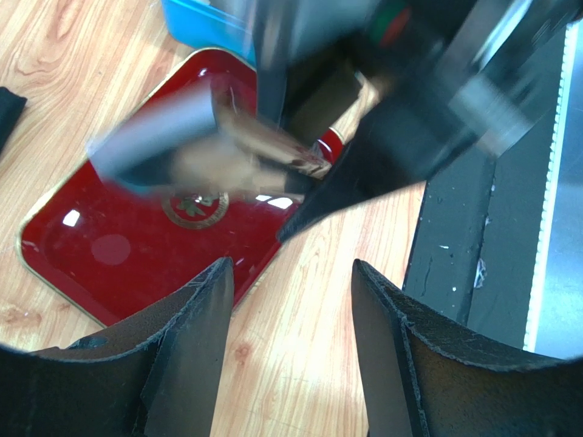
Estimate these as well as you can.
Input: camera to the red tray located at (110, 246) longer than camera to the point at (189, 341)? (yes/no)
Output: yes
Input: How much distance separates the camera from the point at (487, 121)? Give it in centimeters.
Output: about 9.0 centimeters
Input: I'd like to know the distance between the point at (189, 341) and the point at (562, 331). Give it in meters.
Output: about 0.387 meters
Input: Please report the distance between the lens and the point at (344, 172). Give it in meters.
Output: about 0.137 meters
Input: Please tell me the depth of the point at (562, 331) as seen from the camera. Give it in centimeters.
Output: about 35.3 centimeters
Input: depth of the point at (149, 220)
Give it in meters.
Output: about 0.323 meters
